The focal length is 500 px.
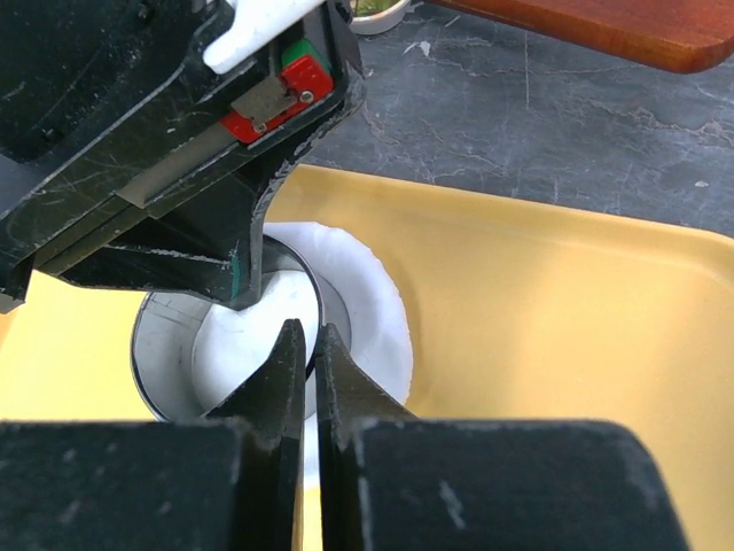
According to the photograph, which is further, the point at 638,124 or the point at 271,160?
the point at 638,124

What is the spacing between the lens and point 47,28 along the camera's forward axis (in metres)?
0.074

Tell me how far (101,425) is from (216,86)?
58mm

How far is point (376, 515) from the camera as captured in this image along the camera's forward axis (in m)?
0.031

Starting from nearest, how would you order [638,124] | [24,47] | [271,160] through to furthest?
[24,47] → [271,160] → [638,124]

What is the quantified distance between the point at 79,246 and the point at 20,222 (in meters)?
0.020

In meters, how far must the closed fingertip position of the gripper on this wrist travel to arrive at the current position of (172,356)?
0.061

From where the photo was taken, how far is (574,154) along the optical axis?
201 millimetres

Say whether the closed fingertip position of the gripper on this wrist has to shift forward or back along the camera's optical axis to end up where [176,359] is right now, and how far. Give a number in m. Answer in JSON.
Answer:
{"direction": "forward", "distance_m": 0.026}

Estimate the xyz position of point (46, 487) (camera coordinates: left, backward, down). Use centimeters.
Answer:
(2.1, -3.0, 1.4)

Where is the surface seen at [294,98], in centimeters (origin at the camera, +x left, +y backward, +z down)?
(1.2, -8.1, -2.9)

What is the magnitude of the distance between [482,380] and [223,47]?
146 mm

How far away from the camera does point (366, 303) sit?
0.187 meters

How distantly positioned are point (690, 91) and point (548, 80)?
5.0 cm

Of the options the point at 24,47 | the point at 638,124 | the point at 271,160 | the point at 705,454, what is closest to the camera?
the point at 24,47

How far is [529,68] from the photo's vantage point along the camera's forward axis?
214 mm

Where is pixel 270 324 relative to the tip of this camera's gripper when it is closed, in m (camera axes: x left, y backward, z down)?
(0.019, -0.029, 0.000)

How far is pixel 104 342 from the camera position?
0.213 metres

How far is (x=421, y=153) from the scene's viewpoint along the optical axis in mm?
212

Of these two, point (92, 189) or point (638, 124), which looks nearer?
point (92, 189)

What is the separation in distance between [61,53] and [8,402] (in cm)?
20.2

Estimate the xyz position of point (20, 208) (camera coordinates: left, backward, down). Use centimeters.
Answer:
(6.6, -8.8, -1.3)

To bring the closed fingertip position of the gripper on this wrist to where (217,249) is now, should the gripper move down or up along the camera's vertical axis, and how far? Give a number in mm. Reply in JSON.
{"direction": "up", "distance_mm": 25}

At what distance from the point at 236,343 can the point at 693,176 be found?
177mm

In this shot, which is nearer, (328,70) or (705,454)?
(328,70)

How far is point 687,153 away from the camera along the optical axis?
19.4 cm

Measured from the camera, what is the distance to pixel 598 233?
19.0 centimetres
